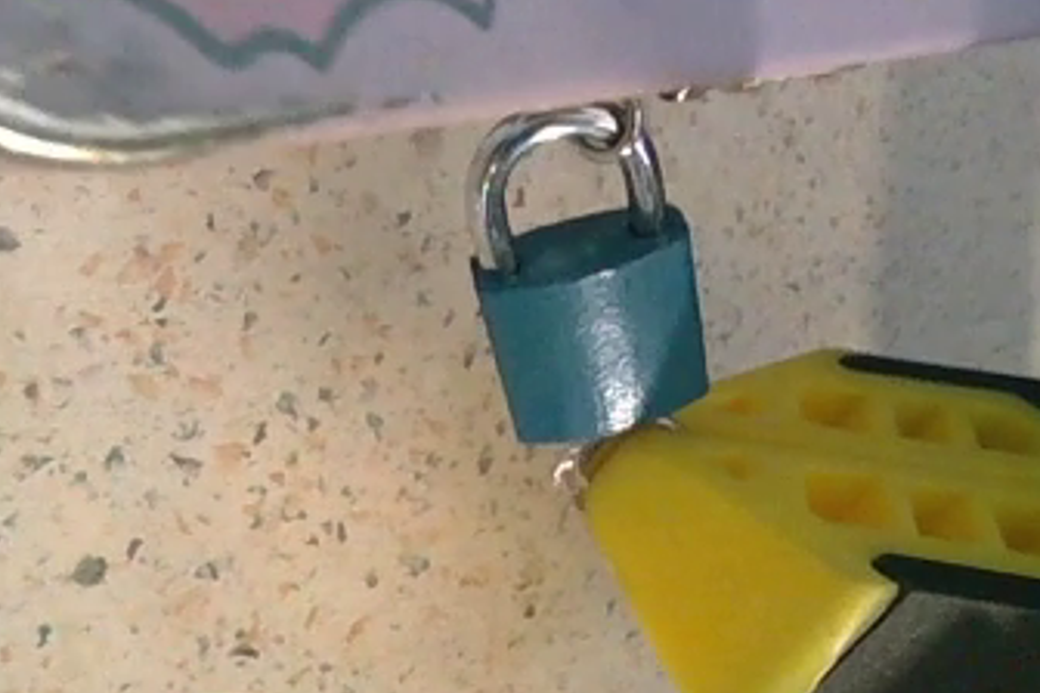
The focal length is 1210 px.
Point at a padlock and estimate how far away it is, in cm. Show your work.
Position in the image: (589, 295)
Edges: (477, 288), (692, 260)
Size in pixels = sqrt((692 - 477)^2 + (288 - 260)^2) = 217 px
Actual size: about 2.4 cm
Distance from the camera = focal length * actual size / size in pixels = 1210 * 2.4 / 217 = 13.4 cm
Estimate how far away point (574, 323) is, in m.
0.131
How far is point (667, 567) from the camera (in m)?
0.150
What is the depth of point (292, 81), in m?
0.052
